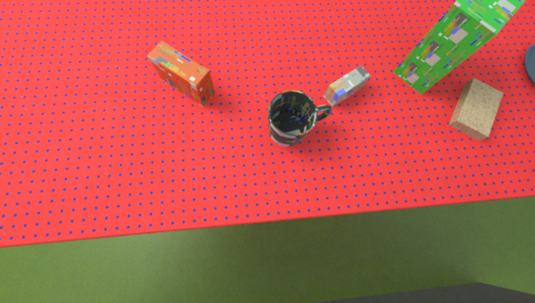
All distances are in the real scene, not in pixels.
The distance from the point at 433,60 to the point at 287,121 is 25.8 centimeters.
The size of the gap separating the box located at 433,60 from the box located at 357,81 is 7.4 centimeters.
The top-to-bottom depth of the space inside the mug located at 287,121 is 6.5 centimeters.
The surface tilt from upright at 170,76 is 0°.
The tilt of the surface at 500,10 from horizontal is 0°.
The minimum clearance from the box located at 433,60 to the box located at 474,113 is 4.8 centimeters.
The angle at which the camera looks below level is 73°.
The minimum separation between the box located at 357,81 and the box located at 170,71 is 19.7 centimeters.
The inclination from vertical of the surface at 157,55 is 90°.
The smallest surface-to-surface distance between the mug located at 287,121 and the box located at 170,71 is 10.7 centimeters.
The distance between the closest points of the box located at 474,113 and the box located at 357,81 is 17.0 centimeters.
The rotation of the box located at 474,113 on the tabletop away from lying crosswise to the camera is 60°.
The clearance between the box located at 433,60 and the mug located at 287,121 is 17.5 centimeters.
